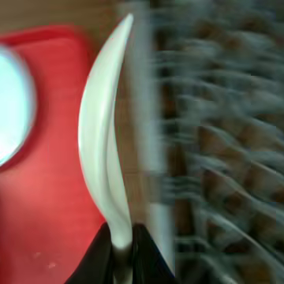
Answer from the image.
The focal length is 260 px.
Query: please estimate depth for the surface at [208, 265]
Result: Approx. 307 mm
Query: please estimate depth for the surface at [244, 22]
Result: Approx. 315 mm
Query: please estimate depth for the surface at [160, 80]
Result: Approx. 321 mm
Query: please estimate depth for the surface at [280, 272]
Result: Approx. 299 mm
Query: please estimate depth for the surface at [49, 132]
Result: Approx. 338 mm
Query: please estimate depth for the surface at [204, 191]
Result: Approx. 314 mm
